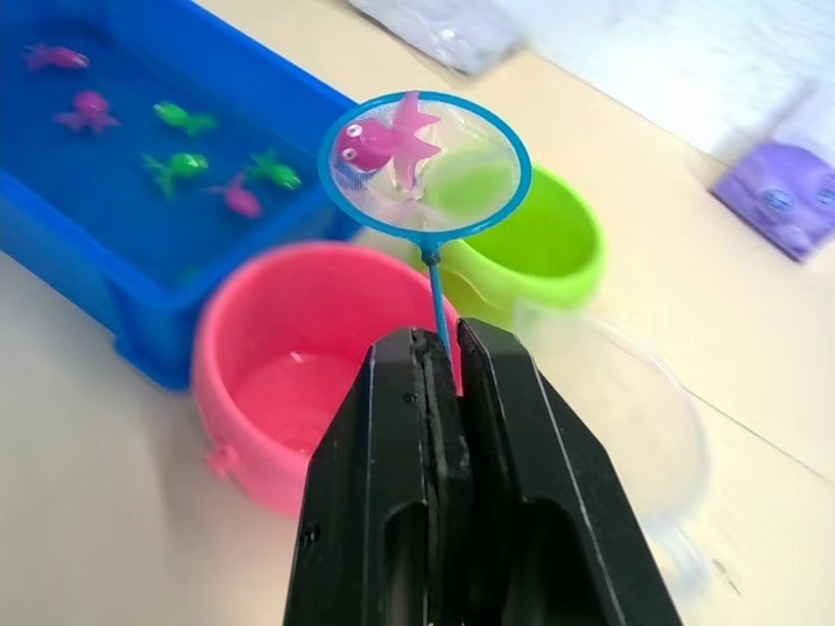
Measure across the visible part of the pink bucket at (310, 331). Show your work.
Physical size ≈ 10.9 cm
Opposite edges: (211, 466), (370, 251)
Size in pixels = √((370 - 211)² + (466 - 251)²) = 267 px
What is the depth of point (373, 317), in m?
0.244
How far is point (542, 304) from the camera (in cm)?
26.7
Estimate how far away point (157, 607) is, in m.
0.198
